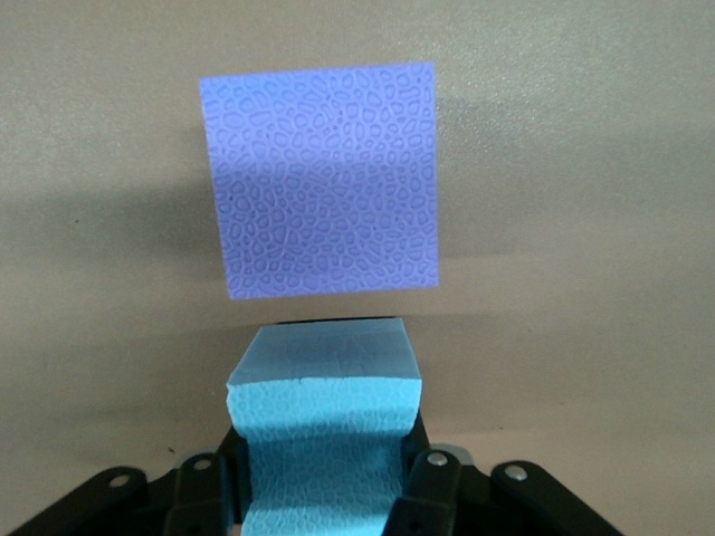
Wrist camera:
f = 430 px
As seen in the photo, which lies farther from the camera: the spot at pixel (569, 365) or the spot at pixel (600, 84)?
spot at pixel (569, 365)
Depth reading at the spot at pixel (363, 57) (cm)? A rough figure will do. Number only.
16
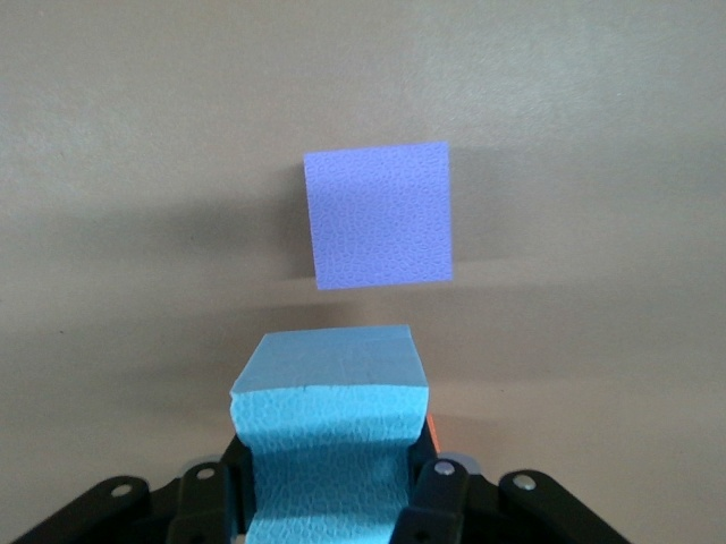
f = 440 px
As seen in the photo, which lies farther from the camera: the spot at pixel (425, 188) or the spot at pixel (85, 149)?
spot at pixel (85, 149)
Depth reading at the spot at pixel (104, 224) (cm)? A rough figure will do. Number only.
25
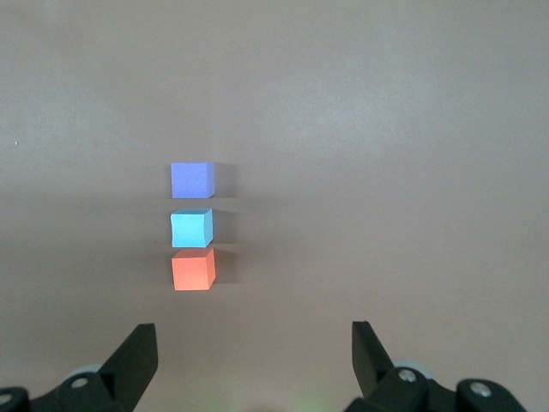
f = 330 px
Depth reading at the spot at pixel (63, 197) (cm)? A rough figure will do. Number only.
64
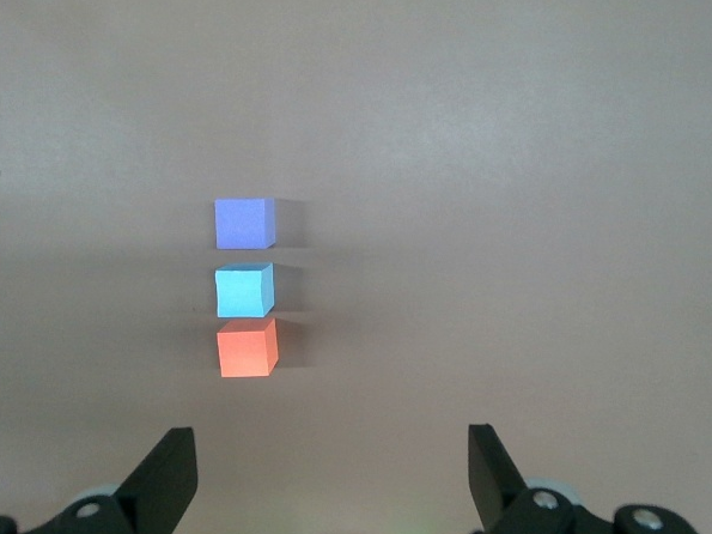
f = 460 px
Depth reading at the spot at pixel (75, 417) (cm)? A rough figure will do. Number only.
69
